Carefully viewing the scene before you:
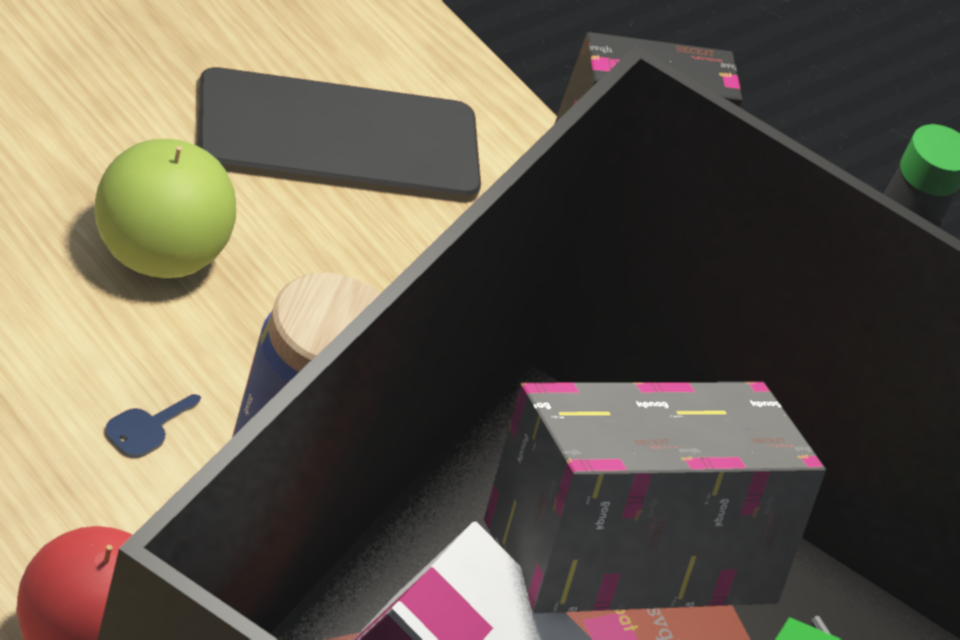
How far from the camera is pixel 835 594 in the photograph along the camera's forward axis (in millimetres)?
1336

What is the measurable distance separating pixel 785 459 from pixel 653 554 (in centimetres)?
7.0

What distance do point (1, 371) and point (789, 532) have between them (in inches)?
15.96

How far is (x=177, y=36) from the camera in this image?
1501mm

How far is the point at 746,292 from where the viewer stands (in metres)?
1.284

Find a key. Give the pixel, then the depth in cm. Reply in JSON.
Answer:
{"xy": [144, 427], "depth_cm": 130.0}

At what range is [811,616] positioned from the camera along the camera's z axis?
4.339 feet

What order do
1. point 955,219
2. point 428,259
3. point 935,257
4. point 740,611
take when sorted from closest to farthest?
1. point 428,259
2. point 935,257
3. point 740,611
4. point 955,219

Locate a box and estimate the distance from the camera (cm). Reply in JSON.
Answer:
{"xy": [651, 495], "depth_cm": 111.9}

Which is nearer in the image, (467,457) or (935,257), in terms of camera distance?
(935,257)

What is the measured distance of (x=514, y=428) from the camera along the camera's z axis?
1.154 meters

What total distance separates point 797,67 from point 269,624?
66.89 inches

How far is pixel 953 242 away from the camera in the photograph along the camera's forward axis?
1.205 m

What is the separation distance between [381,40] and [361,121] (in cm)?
8.2

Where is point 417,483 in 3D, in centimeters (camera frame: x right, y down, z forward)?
(-3.1, 8.1, 131.9)

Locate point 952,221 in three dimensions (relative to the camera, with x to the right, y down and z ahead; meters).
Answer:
(0.483, -0.101, 2.707)

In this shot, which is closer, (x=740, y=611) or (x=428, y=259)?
(x=428, y=259)

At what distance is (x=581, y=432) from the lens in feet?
3.688

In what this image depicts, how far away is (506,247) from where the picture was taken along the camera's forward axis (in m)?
1.216
